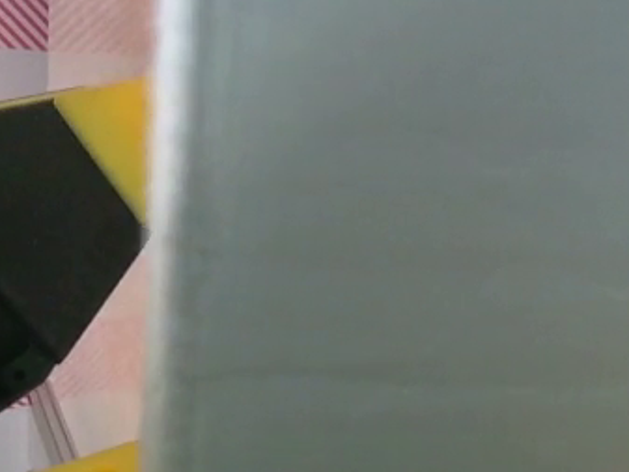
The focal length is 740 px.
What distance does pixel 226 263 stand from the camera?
0.172 feet

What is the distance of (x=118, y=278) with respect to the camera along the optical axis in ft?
0.538

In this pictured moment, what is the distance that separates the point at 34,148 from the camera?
0.153 m

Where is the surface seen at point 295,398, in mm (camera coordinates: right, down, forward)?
(-1, 12, 55)

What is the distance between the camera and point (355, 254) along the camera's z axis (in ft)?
0.171

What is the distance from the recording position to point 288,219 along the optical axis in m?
0.051

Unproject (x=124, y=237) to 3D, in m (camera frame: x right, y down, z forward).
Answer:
(-0.041, 0.000, 0.163)

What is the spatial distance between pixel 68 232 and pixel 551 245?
0.126 meters

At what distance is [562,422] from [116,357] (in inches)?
16.26

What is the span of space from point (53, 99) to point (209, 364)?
0.381ft

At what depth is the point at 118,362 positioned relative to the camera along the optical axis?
43.8 cm

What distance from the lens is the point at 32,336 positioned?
6.10 inches

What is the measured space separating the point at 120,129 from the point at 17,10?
1.682ft

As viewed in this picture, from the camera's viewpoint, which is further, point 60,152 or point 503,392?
point 60,152

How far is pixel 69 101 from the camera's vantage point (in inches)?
6.10

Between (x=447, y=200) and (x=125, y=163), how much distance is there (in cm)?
12.2

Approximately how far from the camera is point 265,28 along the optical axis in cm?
4.8

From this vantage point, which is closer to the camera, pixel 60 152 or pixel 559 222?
pixel 559 222

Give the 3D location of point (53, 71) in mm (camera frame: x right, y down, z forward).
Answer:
(-195, -123, 551)
